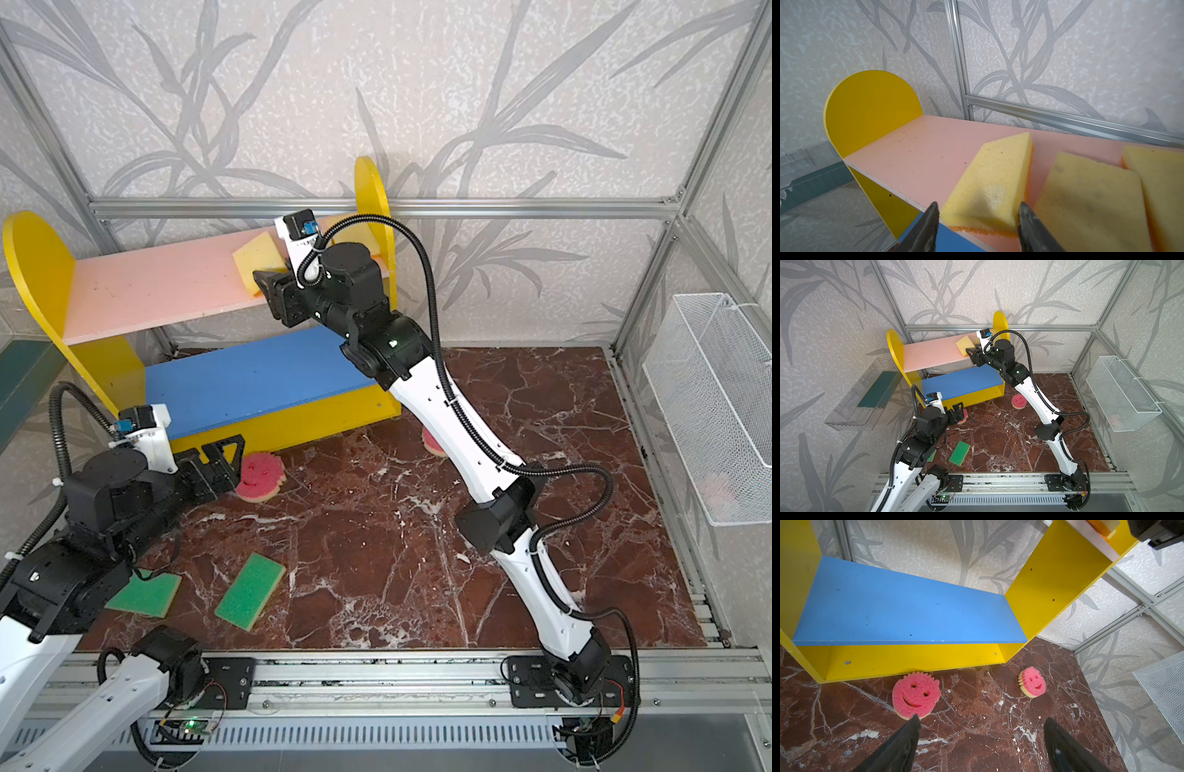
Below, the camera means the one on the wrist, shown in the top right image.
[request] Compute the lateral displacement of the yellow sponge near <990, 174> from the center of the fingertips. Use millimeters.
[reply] Right: 14 mm
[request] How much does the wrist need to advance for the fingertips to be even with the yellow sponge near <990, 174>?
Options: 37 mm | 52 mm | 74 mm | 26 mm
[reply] 37 mm
